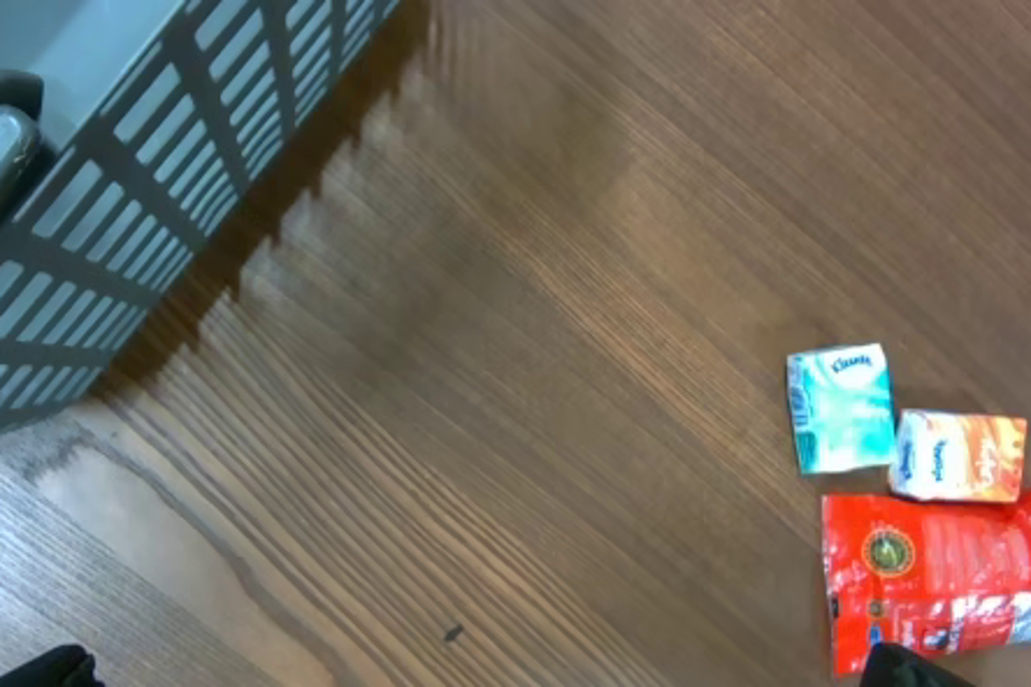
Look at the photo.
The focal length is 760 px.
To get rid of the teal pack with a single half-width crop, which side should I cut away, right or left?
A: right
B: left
A
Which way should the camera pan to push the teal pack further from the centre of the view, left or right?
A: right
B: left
B
